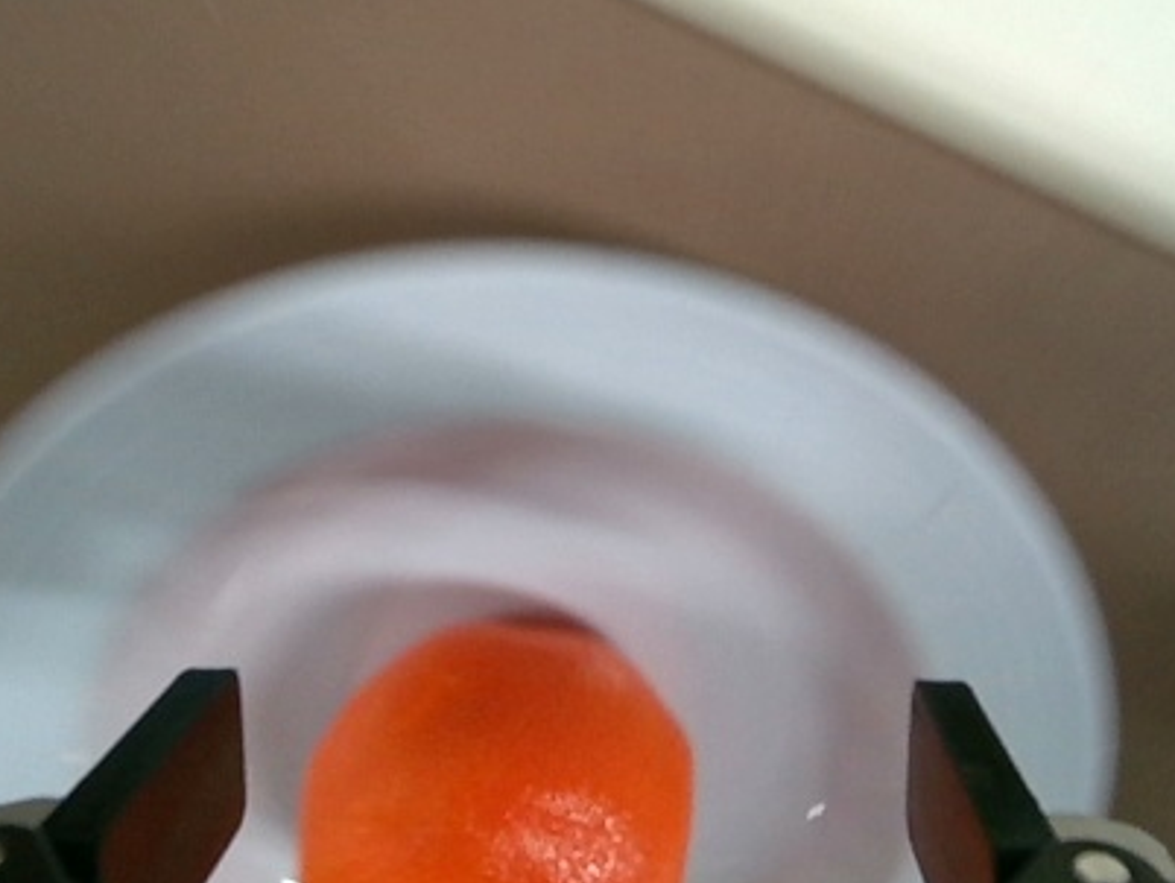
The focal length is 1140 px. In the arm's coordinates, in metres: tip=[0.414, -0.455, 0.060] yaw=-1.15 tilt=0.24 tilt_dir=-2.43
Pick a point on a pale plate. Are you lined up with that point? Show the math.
Pale plate: pixel (933, 562)
Where the gripper would land: (574, 557)
Error right in the image ≈ 0.067 m
Error up in the image ≈ -0.002 m
Image right, in the arm's axes = (cos(yaw), sin(yaw)) = (cos(-1.15), sin(-1.15)) = (0.408, -0.913)
Image up, in the arm's axes = (-sin(yaw), cos(yaw)) = (0.913, 0.408)
Move = error right × image right + error up × image up = 0.067 × (0.408, -0.913) + (-0.002) × (0.913, 0.408) = (0.026, -0.062) m
Target = tip + move = (0.414, -0.455) + (0.026, -0.062) = (0.440, -0.517) m
Distance to move = √(0.026² + (-0.062)²) = 0.067 m
Lined up (within 0.02 m)? 0.067 ≥ 0.02, so no
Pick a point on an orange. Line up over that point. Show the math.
Orange: pixel (501, 811)
Where the gripper would land: (574, 557)
Error right in the image ≈ -0.012 m
Error up in the image ≈ -0.015 m
Image right, in the arm's axes = (cos(yaw), sin(yaw)) = (cos(-1.15), sin(-1.15)) = (0.408, -0.913)
Image up, in the arm's axes = (-sin(yaw), cos(yaw)) = (0.913, 0.408)
Move = error right × image right + error up × image up = -0.012 × (0.408, -0.913) + (-0.015) × (0.913, 0.408) = (-0.019, 0.005) m
Target = tip + move = (0.414, -0.455) + (-0.019, 0.005) = (0.395, -0.450) m
Distance to move = √((-0.019)² + 0.005²) = 0.01965 m
Lined up already (within 0.02 m)? 0.01965 < 0.02, so yes
